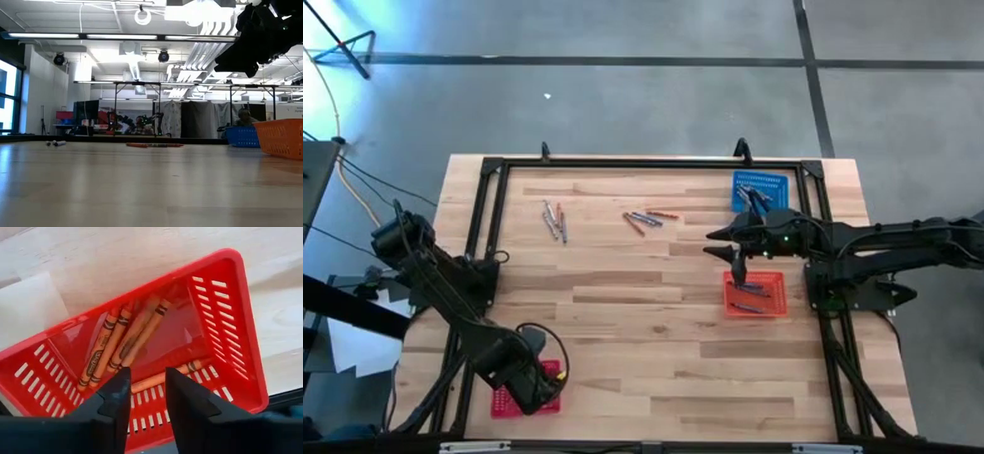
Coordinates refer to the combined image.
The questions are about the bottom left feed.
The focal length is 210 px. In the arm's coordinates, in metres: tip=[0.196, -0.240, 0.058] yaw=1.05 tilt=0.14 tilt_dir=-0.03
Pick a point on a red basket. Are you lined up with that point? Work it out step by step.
Red basket: at (224, 321)
Where the gripper would land: (138, 330)
Offset right in the image ≈ 0.054 m
Offset up in the image ≈ 0.017 m
Image right, in the arm's axes = (cos(yaw), sin(yaw)) = (cos(1.05), sin(1.05)) = (0.498, 0.867)
Image up, in the arm's axes = (-sin(yaw), cos(yaw)) = (-0.867, 0.498)
Move = offset right · image right + offset up · image up = 0.054 · (0.498, 0.867) + 0.017 · (-0.867, 0.498) = (0.012, 0.055) m
Goal = tip + move = (0.196, -0.240) + (0.012, 0.055) = (0.208, -0.185) m
Distance to move = √(0.012² + 0.055²) = 0.056 m
Lined up (within 0.02 m)? 0.056 ≥ 0.02, so no
